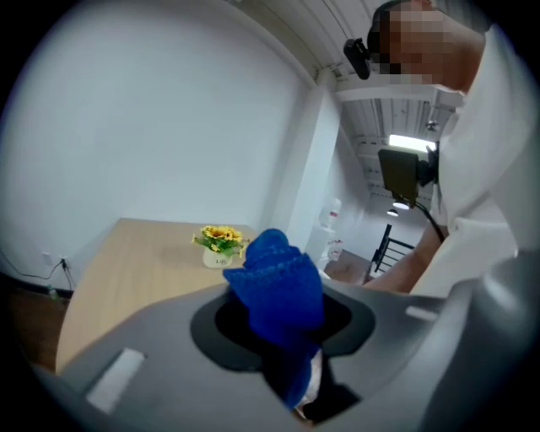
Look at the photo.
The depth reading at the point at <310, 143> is 1.09 m.
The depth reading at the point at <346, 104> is 1.54 m.
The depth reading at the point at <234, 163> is 0.91 m.
